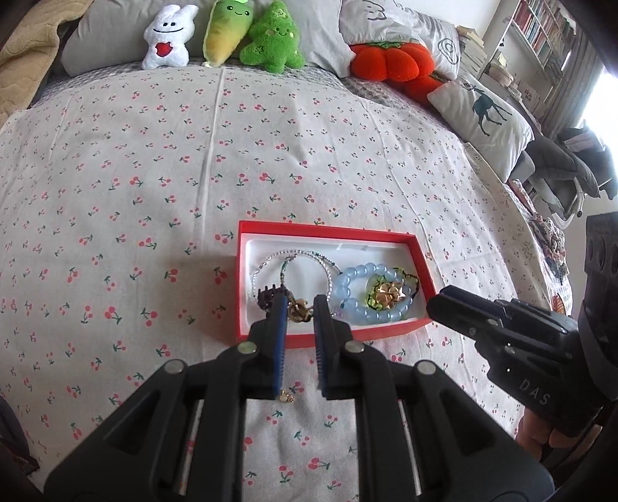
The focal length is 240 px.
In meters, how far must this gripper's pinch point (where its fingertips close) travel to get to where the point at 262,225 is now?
0.083

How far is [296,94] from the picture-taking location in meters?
0.357

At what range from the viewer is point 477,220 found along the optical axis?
389mm

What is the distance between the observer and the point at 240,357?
74mm

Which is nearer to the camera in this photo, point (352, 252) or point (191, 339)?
point (191, 339)

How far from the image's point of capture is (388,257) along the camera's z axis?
0.744 ft

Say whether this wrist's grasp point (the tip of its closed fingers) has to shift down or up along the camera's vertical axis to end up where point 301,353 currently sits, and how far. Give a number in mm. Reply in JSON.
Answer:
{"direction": "down", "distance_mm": 61}

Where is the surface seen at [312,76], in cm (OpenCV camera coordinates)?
(3.6, -44.7, 52.1)

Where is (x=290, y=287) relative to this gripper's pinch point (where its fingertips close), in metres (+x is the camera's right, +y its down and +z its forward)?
(-0.006, 0.000, 0.055)

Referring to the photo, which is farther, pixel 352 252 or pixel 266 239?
pixel 352 252

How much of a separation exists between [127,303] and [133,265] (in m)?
0.036

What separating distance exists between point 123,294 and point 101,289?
2.6 cm

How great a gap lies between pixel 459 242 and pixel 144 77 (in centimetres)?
62.1

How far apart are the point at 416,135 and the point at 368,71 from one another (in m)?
0.357

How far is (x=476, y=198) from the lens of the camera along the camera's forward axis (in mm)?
435

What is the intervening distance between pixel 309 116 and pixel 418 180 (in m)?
0.232

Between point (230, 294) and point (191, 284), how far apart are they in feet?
0.118

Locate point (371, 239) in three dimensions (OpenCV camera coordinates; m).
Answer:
(0.071, -0.004, 0.225)

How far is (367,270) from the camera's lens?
0.208 metres

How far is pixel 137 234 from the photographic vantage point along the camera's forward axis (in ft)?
0.635

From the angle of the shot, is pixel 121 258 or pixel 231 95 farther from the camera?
pixel 231 95

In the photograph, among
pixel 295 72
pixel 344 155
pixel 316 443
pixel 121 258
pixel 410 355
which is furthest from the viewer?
pixel 295 72

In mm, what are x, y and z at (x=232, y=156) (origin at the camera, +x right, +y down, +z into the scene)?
(-84, -110, 279)

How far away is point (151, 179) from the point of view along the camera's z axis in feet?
0.746

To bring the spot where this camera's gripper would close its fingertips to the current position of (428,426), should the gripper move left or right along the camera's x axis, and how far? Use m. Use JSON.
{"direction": "right", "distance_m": 0.037}

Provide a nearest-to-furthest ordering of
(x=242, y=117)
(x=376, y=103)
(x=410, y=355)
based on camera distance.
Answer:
(x=410, y=355), (x=242, y=117), (x=376, y=103)

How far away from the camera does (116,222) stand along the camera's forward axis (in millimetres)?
193
